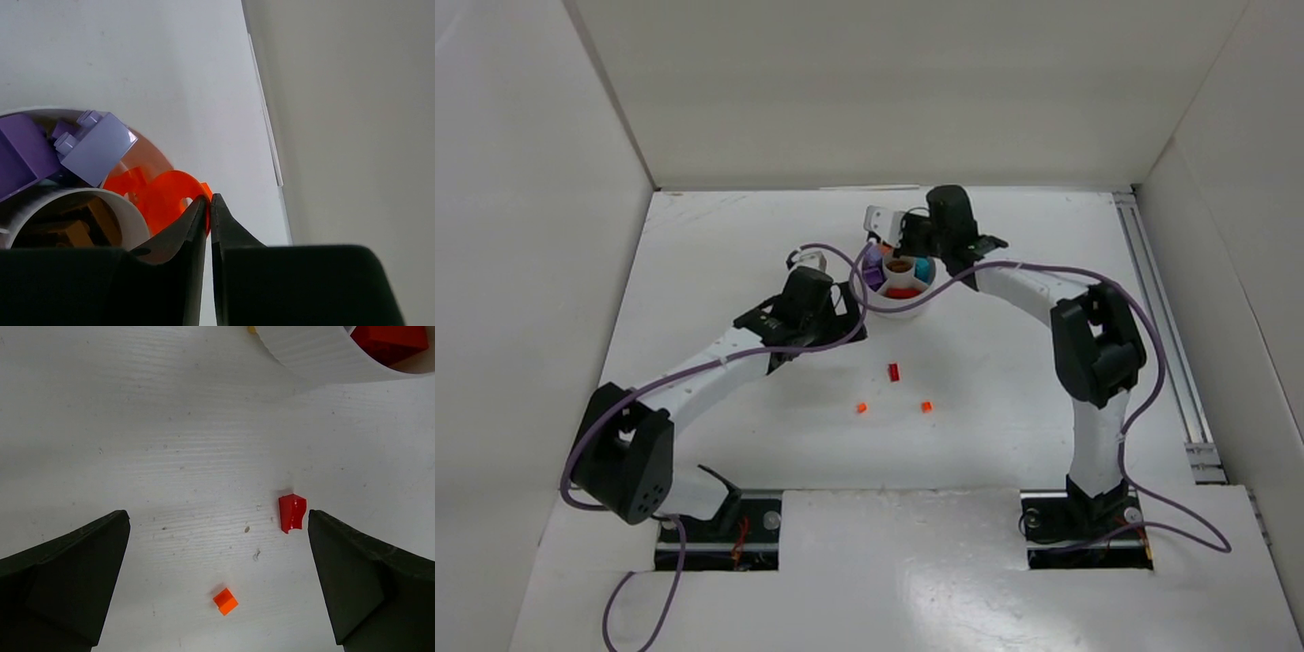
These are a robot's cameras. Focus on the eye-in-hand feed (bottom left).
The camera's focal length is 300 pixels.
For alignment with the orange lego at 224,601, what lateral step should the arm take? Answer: 0.003 m to the right.
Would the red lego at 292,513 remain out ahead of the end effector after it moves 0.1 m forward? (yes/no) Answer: No.
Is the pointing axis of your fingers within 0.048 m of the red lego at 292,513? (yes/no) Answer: No.
